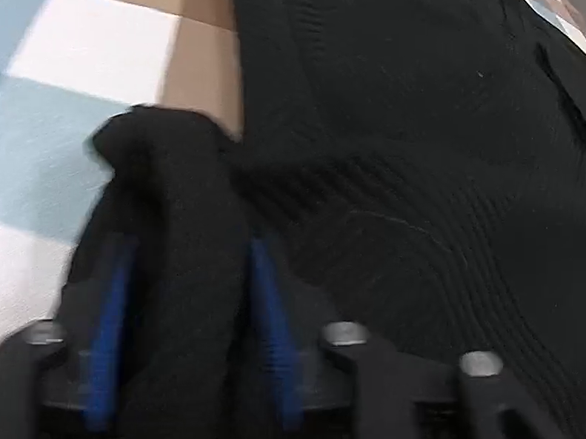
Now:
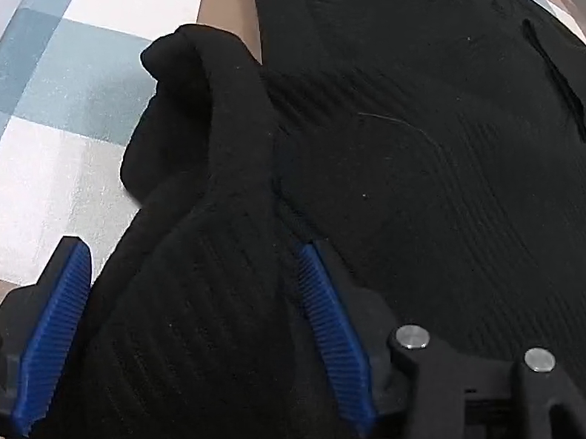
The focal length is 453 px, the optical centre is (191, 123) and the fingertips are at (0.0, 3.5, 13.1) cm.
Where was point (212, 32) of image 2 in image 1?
[170, 114]
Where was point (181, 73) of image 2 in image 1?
[133, 169]
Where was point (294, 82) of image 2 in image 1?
[275, 176]
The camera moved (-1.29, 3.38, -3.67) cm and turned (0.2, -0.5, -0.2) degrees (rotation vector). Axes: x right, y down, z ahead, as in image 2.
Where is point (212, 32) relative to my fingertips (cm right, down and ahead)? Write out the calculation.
Match in image 1: (170, 114)
Lens distortion: small
Corrected for the turn = (170, 114) rotated by (-0.2, 0.5, 0.2) degrees = (174, 116)
Parallax in y = 116 - 32 = 84 px
Pixels from centre = 116 - 123 = -7 px
Depth = (focal length * move down - pixels from centre * move ahead) / parallax = (453 * 3.38 - (-7) * (-3.67)) / 84 = (1531.14 - 25.69) / 84 = 1505.45 / 84 = 17.9 cm
Right of the camera = (x - centre x) * depth / focal length = (212 - 191) * 17.9 / 453 = 0.8 cm
Down from the camera = (y - centre y) * depth / focal length = (32 - 123) * 17.9 / 453 = -3.6 cm
From the fingertips = (right, down, depth) - fingertips = (0.8, -3.6, 17.9) - (0.0, 3.5, 13.1) = (0.8, -7.1, 4.8) cm
Between the fingers? no
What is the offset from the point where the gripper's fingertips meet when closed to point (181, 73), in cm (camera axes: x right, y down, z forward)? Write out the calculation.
Match in image 1: (133, 169)
Lens distortion: small
Corrected for the turn = (133, 169) rotated by (-0.2, 0.5, 0.2) degrees = (137, 170)
Parallax in y = 170 - 73 = 97 px
Pixels from centre = 170 - 123 = 47 px
Depth = (focal length * move down - pixels from centre * move ahead) / parallax = (453 * 3.38 - 47 * (-3.67)) / 97 = (1531.14 - (-172.49)) / 97 = 1703.63 / 97 = 17.6 cm
Right of the camera = (x - centre x) * depth / focal length = (181 - 191) * 17.6 / 453 = -0.4 cm
Down from the camera = (y - centre y) * depth / focal length = (73 - 123) * 17.6 / 453 = -1.9 cm
From the fingertips = (right, down, depth) - fingertips = (-0.4, -1.9, 17.6) - (0.0, 3.5, 13.1) = (-0.4, -5.4, 4.5) cm
Between the fingers? no
